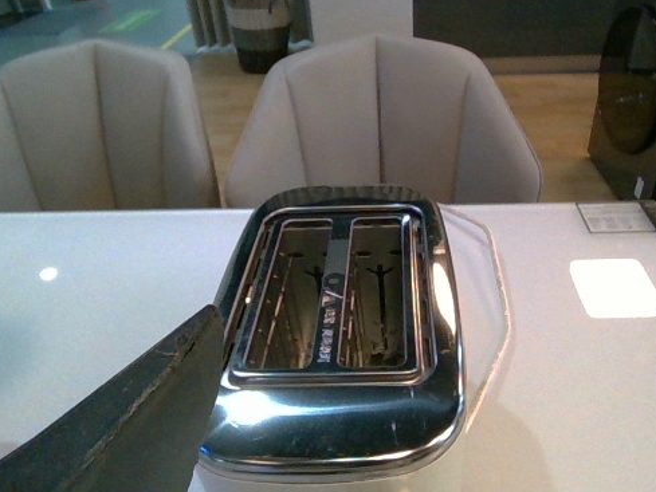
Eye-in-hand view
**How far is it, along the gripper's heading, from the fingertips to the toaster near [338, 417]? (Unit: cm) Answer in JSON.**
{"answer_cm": 10.1}

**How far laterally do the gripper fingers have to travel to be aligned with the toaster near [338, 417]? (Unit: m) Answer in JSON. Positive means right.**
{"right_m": -0.037}

